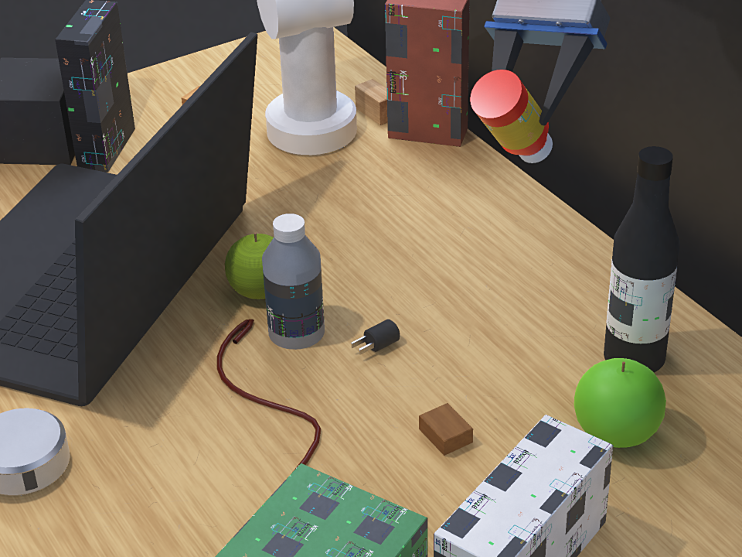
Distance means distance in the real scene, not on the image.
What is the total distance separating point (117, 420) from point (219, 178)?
29.9cm

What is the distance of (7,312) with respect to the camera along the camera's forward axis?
151.7 centimetres

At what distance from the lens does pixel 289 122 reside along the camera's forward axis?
1753mm

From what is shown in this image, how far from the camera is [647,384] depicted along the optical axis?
51.85 inches

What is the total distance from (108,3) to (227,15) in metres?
1.87

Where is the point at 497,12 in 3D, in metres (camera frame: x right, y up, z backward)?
(0.104, 0.219, -1.231)

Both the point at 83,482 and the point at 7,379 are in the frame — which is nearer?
the point at 83,482

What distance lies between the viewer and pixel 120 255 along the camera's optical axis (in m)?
1.37

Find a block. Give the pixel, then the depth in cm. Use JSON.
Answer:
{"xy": [446, 428], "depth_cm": 135.3}

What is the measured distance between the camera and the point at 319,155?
1.76m

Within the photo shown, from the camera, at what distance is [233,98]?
152.2 cm

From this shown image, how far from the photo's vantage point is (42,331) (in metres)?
1.49

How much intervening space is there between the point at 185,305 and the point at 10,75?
16.27 inches

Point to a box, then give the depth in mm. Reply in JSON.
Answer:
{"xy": [33, 113], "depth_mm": 1716}

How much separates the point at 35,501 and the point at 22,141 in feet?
1.85

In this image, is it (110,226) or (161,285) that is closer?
(110,226)

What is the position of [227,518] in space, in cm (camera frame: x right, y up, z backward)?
(-12.5, -20.9, -129.7)

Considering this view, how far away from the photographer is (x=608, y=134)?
5.389ft

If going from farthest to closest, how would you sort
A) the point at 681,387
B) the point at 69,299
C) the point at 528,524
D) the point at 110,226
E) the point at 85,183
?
the point at 85,183, the point at 69,299, the point at 681,387, the point at 110,226, the point at 528,524
